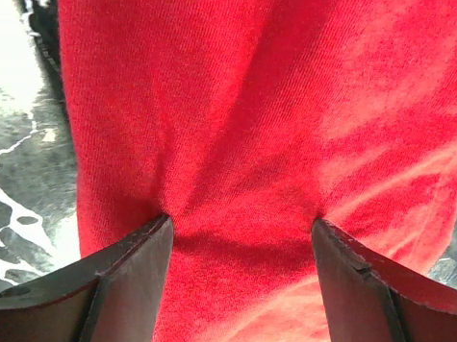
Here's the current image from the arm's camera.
[INFO] forward TCP travel left to the red cloth at x=262, y=88 (cm): 1.9
